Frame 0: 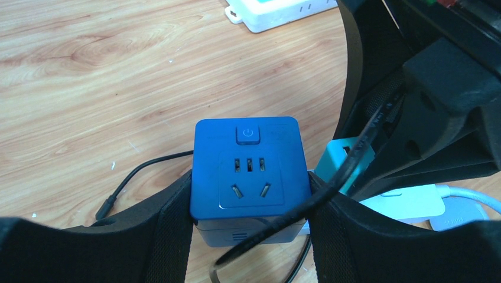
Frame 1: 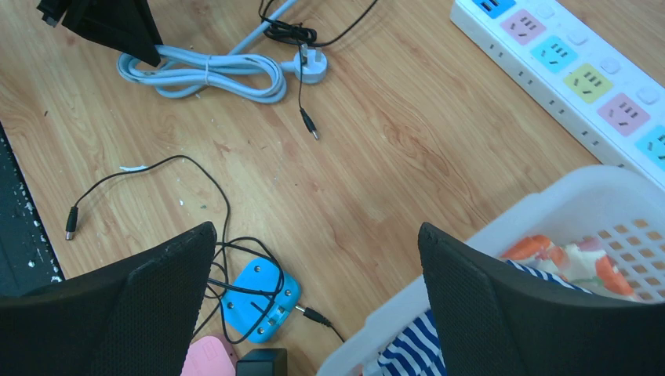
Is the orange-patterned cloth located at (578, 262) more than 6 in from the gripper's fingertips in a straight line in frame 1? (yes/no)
yes
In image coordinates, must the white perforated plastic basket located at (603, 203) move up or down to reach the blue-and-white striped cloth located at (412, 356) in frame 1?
down
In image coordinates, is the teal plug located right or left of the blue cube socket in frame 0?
right
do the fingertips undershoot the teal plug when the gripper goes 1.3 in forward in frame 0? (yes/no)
no
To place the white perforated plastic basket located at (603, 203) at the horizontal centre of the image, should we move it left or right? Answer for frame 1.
left
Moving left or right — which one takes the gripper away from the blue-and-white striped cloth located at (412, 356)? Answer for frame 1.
left
